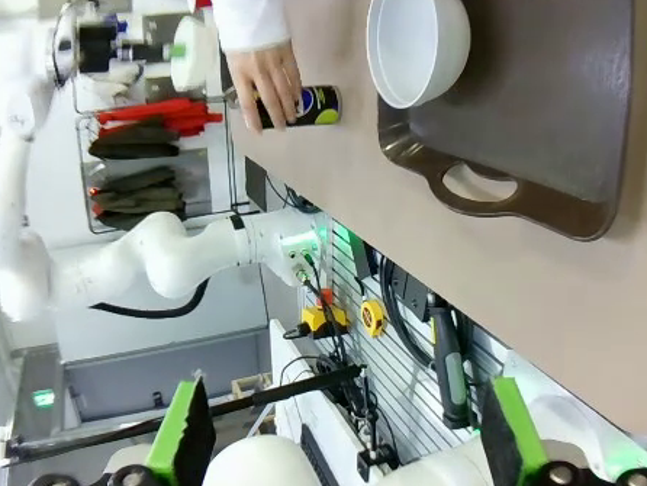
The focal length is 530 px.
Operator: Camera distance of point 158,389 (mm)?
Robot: Approx. 5358 millimetres
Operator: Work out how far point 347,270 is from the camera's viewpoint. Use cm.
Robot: Approx. 107.5 centimetres
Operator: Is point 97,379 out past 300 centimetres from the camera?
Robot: Yes
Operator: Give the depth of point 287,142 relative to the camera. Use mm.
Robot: Approx. 870 millimetres
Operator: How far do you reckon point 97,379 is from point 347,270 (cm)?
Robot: Approx. 491.5 centimetres
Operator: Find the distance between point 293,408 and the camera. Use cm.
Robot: Approx. 141.5 centimetres
